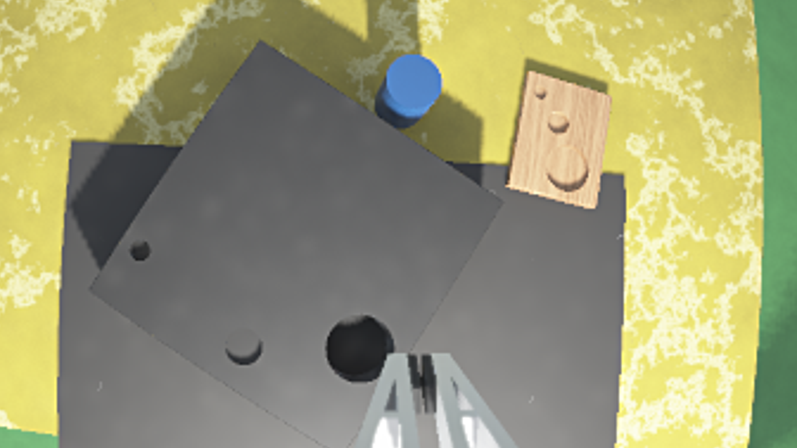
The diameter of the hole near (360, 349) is 1.8 inches.
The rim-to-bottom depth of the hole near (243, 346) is 0.2 inches.
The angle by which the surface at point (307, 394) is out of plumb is 90 deg.
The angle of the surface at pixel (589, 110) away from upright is 90 deg.
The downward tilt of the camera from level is 80 deg.
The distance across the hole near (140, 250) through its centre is 0.5 inches.
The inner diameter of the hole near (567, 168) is 1.4 inches.
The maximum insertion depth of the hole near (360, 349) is 1.5 inches.
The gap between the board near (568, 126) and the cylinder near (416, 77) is 2.9 inches.
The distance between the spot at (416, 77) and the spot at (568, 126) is 5.6 inches.
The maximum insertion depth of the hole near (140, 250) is 0.4 inches.
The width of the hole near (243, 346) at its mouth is 0.9 inches.
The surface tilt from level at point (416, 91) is 1 deg.
